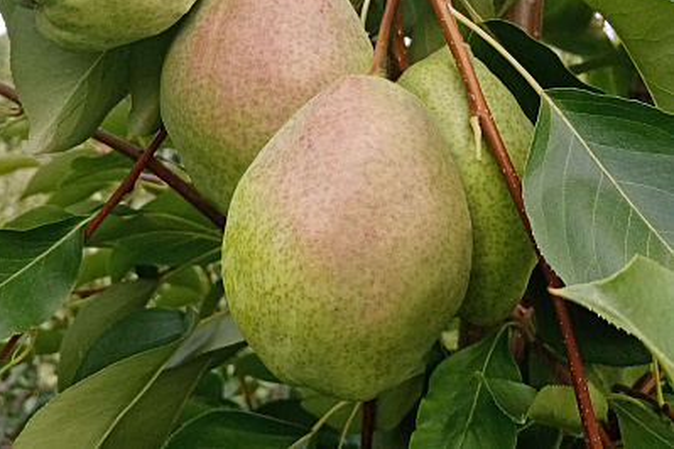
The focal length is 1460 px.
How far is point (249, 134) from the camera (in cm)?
43.7
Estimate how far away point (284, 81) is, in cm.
43.7
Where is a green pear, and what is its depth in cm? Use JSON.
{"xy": [348, 240], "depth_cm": 39.1}
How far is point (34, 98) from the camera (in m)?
0.489
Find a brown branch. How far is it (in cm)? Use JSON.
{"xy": [389, 17], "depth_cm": 46.1}
